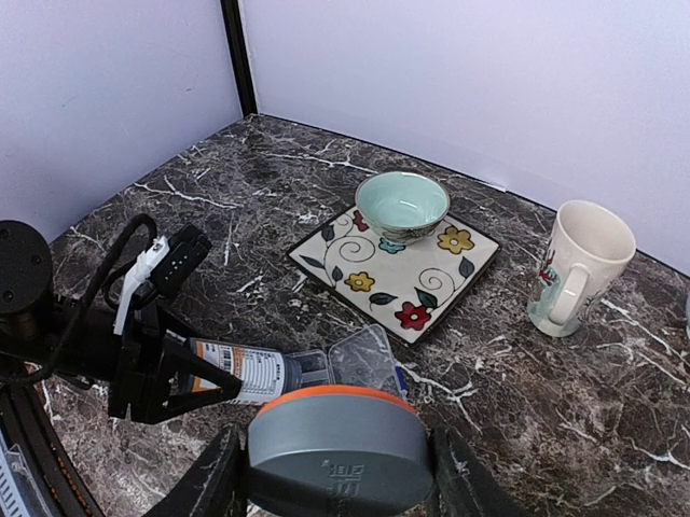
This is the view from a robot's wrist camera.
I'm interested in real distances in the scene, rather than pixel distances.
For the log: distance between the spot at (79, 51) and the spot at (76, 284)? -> around 43.9 cm
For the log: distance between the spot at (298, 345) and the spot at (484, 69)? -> around 49.0 cm
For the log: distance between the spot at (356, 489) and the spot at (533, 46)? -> around 57.8 cm
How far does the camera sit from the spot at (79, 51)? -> around 50.3 cm
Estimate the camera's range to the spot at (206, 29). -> around 70.6 cm
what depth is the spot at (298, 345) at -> around 40.0 cm
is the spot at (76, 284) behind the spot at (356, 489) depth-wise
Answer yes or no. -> yes
